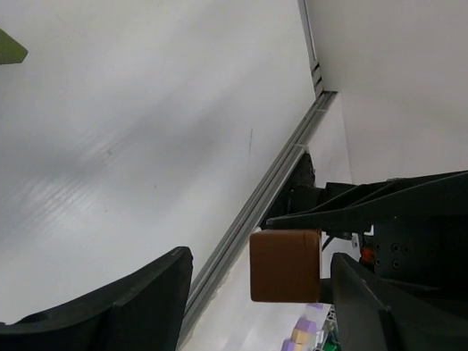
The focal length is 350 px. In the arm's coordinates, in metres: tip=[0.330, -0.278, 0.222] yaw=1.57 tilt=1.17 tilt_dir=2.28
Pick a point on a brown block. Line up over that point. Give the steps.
Brown block: pixel (284, 256)
Spot straight below the gripper: (12, 204)
Error right in the picture ~ 0.005 m
Error up in the picture ~ 0.000 m
Picture right, in the arm's axes = (cos(yaw), sin(yaw)) = (cos(1.57), sin(1.57)) = (0.001, 1.000)
Picture up, in the arm's axes = (-sin(yaw), cos(yaw)) = (-1.000, 0.001)
Move = error right * picture right + error up * picture up = 0.005 * (0.001, 1.000) + 0.000 * (-1.000, 0.001) = (0.000, 0.005) m
New position = tip + move = (0.330, -0.278) + (0.000, 0.005) = (0.330, -0.273) m
Distance to move = sqrt(0.000**2 + 0.005**2) = 0.005 m
Lined up already (within 0.02 m)? 0.005 < 0.02, so yes
